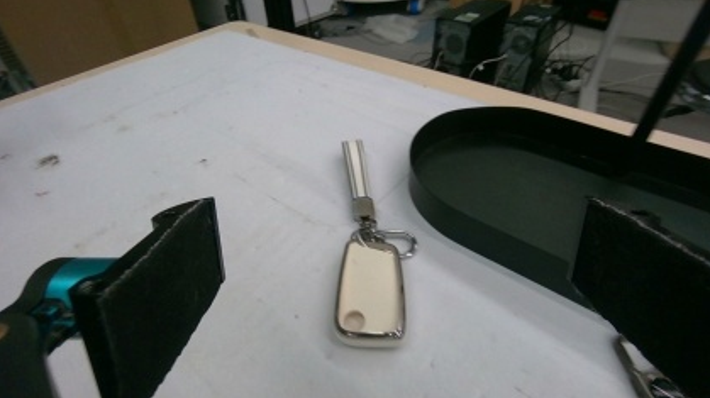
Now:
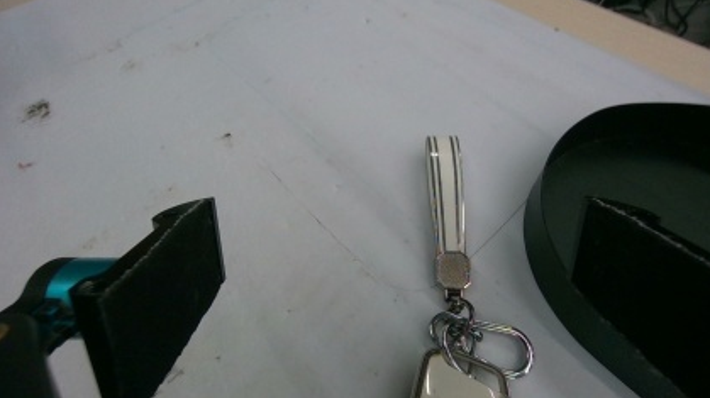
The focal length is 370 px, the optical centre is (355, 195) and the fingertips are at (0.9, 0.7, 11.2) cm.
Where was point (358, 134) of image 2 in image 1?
[297, 150]
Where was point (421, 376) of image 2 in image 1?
[344, 255]
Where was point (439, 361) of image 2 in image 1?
[355, 245]
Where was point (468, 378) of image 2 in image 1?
[373, 250]
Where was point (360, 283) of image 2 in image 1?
[304, 226]
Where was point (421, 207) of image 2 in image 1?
[341, 182]
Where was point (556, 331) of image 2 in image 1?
[431, 232]
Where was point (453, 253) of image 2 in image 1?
[362, 197]
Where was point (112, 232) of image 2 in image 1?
[119, 223]
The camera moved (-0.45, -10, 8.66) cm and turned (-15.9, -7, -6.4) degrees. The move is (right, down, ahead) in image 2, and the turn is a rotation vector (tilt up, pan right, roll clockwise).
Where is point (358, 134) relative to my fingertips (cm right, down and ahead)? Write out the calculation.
Match in image 1: (297, 150)
Lens distortion: small
Without the rotation = (297, 150) rotated by (15.9, 7, 6.4) degrees = (352, 36)
Disparity in y = 36 - 134 = -98 px
Pixels from centre = 36 - 195 = -159 px
Depth = (focal length * move down - pixels from centre * move ahead) / disparity = (370 * (-10) - (-159) * 8.66) / (-98) = (-3700 - (-1376.94)) / (-98) = -2323.06 / (-98) = 23.7 cm
Right of the camera = (x - centre x) * depth / focal length = (358 - 355) * 23.7 / 370 = 0.2 cm
Down from the camera = (y - centre y) * depth / focal length = (134 - 195) * 23.7 / 370 = -3.9 cm
From the fingertips = (right, down, depth) - fingertips = (0.2, -3.9, 23.7) - (0.9, 0.7, 11.2) = (-0.7, -4.6, 12.5) cm
Would closing now pinch that exact spot? no
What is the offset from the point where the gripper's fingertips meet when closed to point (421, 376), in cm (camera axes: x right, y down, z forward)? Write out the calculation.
Match in image 1: (344, 255)
Lens distortion: small
Without the rotation = (344, 255) rotated by (15.9, 7, 6.4) degrees = (389, 153)
Disparity in y = 153 - 376 = -223 px
Pixels from centre = 153 - 195 = -42 px
Depth = (focal length * move down - pixels from centre * move ahead) / disparity = (370 * (-10) - (-42) * 8.66) / (-223) = (-3700 - (-363.72)) / (-223) = -3336.28 / (-223) = 15.0 cm
Right of the camera = (x - centre x) * depth / focal length = (421 - 355) * 15.0 / 370 = 2.7 cm
Down from the camera = (y - centre y) * depth / focal length = (376 - 195) * 15.0 / 370 = 7.3 cm
From the fingertips = (right, down, depth) - fingertips = (2.7, 7.3, 15.0) - (0.9, 0.7, 11.2) = (1.8, 6.6, 3.8) cm
Would closing now pinch that exact spot? no
